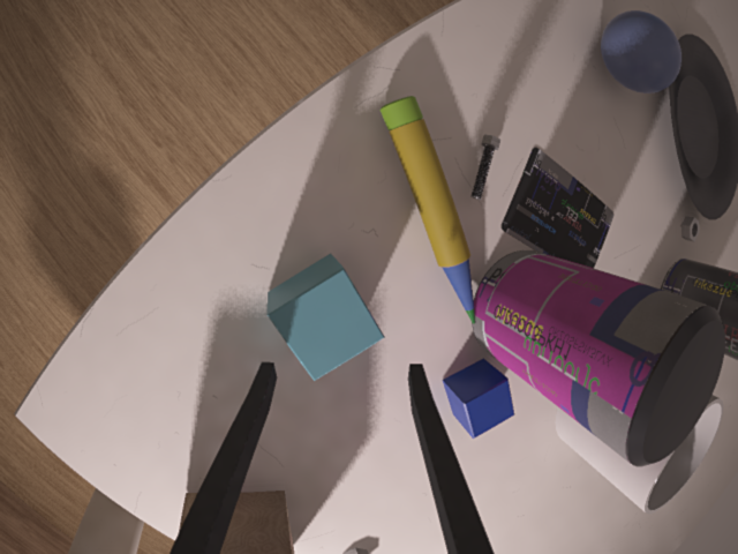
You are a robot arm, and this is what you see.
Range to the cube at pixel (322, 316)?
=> 5.8 inches.
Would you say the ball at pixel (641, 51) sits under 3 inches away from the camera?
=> No
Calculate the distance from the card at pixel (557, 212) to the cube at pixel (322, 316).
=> About 6.1 inches apart.
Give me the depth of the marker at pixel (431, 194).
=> About 6.5 inches.
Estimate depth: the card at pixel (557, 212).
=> About 8.1 inches.
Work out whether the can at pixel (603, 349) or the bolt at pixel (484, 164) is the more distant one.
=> That's the bolt.
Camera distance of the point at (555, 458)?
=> About 10.3 inches.
